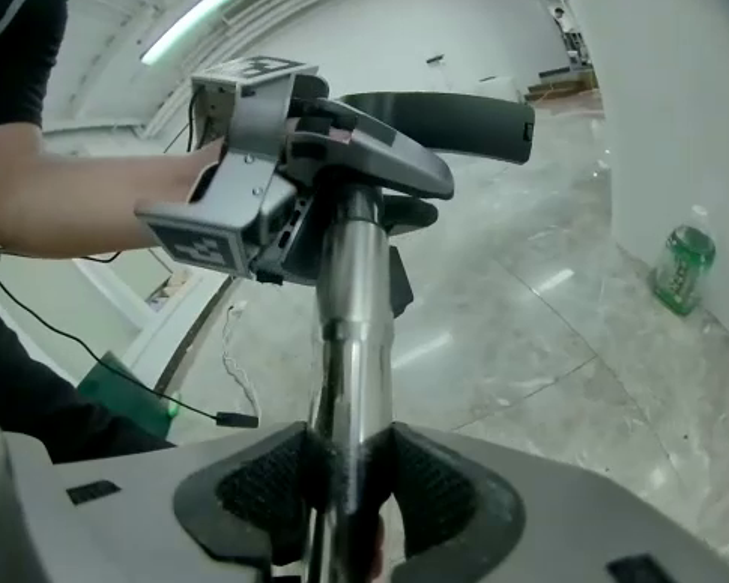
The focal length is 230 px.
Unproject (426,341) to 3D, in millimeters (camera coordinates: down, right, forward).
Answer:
(124, 154, 552)

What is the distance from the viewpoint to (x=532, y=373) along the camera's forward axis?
361 millimetres

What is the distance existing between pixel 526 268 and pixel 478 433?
1.453 ft

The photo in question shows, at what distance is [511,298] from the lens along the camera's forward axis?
51.1cm

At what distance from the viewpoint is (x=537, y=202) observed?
735 millimetres

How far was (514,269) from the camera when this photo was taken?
1.867ft

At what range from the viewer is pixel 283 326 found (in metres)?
1.047

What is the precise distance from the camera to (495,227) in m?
0.755

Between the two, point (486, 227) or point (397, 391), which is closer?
point (397, 391)

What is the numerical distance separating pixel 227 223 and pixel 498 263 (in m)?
0.691

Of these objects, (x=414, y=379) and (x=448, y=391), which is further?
(x=414, y=379)

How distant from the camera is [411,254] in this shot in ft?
2.989

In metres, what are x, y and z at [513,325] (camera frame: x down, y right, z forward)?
(0.069, 0.330, 0.458)

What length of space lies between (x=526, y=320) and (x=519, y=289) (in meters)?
0.104

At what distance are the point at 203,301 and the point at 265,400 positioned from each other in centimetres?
210.1

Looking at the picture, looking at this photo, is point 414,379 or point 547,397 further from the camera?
point 414,379

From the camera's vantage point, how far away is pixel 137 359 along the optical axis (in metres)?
1.354

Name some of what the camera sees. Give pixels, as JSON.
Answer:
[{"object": "metal wand", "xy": [352, 316]}]
